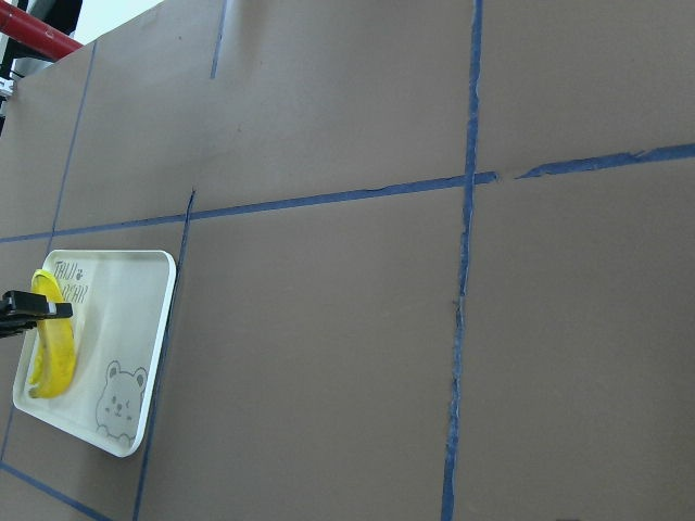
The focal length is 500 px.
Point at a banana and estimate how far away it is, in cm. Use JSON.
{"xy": [54, 360], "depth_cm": 72.3}
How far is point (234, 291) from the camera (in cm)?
58.9
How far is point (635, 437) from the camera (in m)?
0.328
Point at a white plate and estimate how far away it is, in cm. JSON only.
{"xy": [119, 292], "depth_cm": 73.2}
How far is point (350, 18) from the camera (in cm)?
57.6
